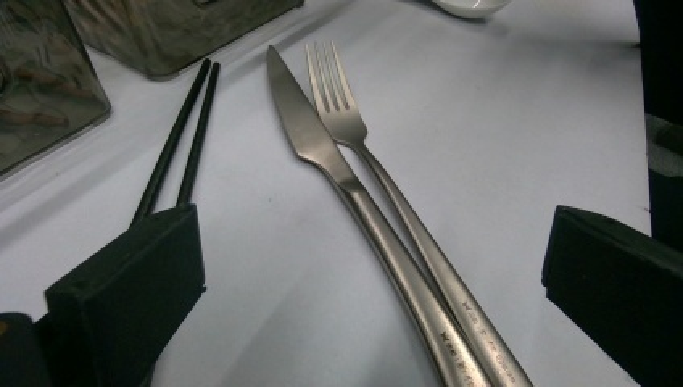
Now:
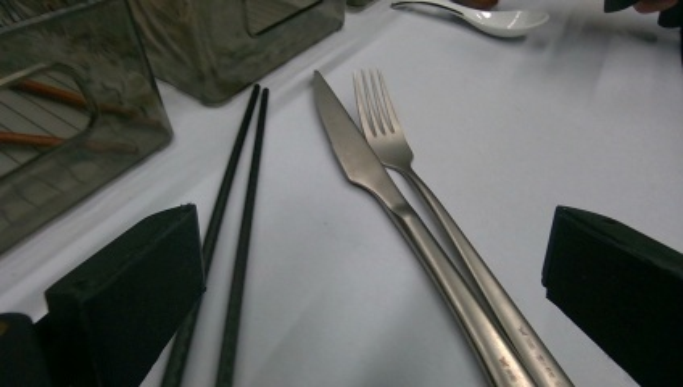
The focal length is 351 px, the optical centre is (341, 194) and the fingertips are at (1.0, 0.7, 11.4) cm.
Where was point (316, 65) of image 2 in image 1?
[273, 41]
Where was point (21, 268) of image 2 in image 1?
out of view
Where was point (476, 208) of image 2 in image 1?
[429, 185]
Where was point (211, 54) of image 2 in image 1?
[153, 23]
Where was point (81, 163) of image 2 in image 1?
[2, 136]
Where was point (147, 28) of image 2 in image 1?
out of view
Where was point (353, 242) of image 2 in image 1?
[298, 218]
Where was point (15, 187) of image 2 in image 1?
out of view
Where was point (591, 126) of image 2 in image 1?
[552, 109]
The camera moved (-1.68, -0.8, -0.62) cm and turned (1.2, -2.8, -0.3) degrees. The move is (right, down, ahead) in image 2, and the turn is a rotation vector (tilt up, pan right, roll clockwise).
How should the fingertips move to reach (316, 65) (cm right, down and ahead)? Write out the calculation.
In image 1: (273, 41)
Lens distortion: small
Without the rotation = (273, 41) rotated by (-1.2, 2.8, 0.3) degrees = (292, 51)
Disparity in x = 292 − 316 = -24 px
Pixels from centre = 292 − 341 = -49 px
Depth = (focal length × move right − pixels from centre × move ahead) / disparity = (351 × (-1.68) − (-49) × (-0.62)) / (-24) = (-589.68 − 30.38) / (-24) = -620.06 / (-24) = 25.8 cm
Right of the camera = (x − centre x) × depth / focal length = (316 − 341) × 25.8 / 351 = -1.8 cm
Down from the camera = (y − centre y) × depth / focal length = (65 − 194) × 25.8 / 351 = -9.5 cm
Offset = (right, down, depth) − fingertips = (-1.8, -9.5, 25.8) − (1.0, 0.7, 11.4) = (-2.8, -10.2, 14.4) cm
Between the fingers? no
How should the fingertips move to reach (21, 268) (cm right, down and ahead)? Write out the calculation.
In image 1: out of view, so can't triangulate
Depth by eye ≈ 14.0 cm
Right of the camera = (x − centre x) × depth / focal length = (21 − 341) × 14.0 / 351 = -12.8 cm
Down from the camera = (y − centre y) × depth / focal length = (268 − 194) × 14.0 / 351 = 3.0 cm
Offset = (right, down, depth) − fingertips = (-12.8, 3.0, 14.0) − (1.0, 0.7, 11.4) = (-13.8, 2.3, 2.6) cm
Between the fingers? no
